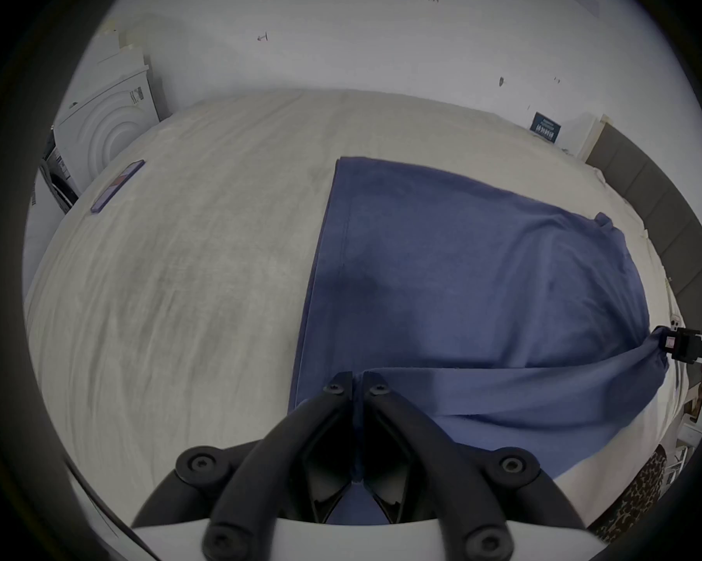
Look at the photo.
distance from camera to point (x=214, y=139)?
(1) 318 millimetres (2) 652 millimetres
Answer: (1)
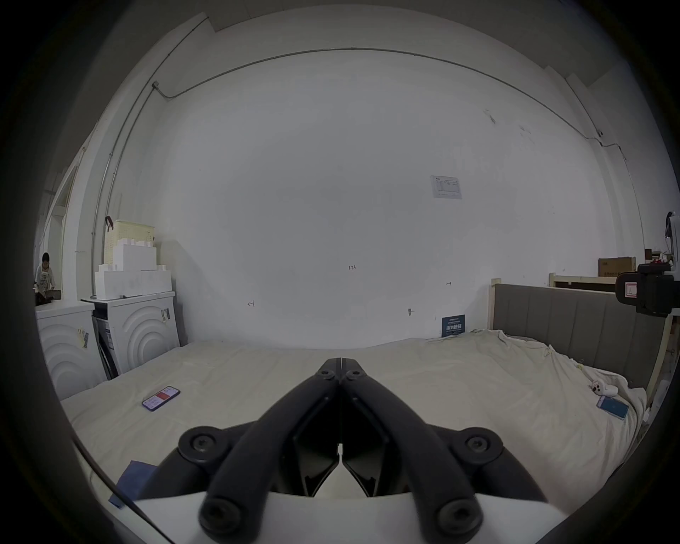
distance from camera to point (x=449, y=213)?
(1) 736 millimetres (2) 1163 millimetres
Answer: (2)
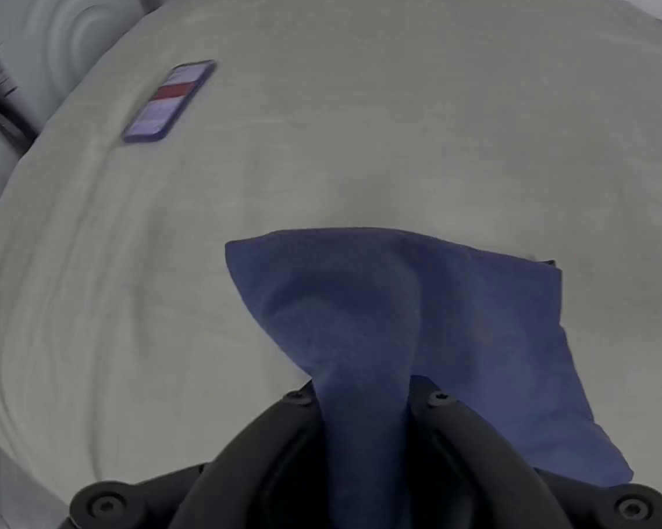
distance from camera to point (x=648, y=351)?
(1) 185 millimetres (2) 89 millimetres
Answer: (1)
